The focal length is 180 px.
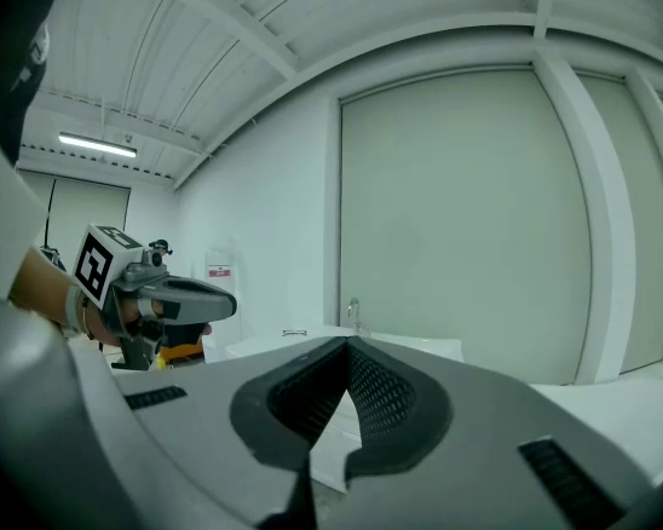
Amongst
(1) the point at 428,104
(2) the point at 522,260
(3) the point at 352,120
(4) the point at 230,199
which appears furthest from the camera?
(4) the point at 230,199

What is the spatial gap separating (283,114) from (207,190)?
5.316ft

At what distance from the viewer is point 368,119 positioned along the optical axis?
1.089m

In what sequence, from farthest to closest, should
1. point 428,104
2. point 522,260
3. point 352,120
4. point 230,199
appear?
point 230,199 > point 352,120 > point 428,104 > point 522,260

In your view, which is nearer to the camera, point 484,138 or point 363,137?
point 484,138

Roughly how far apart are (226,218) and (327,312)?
1.533m

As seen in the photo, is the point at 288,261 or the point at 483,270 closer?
the point at 483,270

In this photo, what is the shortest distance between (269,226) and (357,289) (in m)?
0.849

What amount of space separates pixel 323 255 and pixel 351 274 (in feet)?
0.728

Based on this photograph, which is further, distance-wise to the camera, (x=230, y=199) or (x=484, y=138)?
(x=230, y=199)

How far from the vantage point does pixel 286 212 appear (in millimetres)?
1309

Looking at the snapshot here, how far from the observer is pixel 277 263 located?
53.63 inches

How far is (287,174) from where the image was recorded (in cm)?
130.9

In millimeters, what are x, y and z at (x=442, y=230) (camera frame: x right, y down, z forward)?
(609, -184, 885)

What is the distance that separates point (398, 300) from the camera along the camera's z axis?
1.029 metres

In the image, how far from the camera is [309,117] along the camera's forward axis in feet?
3.918

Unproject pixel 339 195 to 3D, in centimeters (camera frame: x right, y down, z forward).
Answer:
(5.0, -49.4, 123.7)

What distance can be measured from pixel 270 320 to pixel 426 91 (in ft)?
6.855

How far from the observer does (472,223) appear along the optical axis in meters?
0.793

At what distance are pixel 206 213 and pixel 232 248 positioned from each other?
1002 millimetres

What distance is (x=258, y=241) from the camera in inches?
59.03

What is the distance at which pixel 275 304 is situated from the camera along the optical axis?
139.3 centimetres

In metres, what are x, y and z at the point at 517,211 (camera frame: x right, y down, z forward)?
(0.974, -0.265, 0.653)
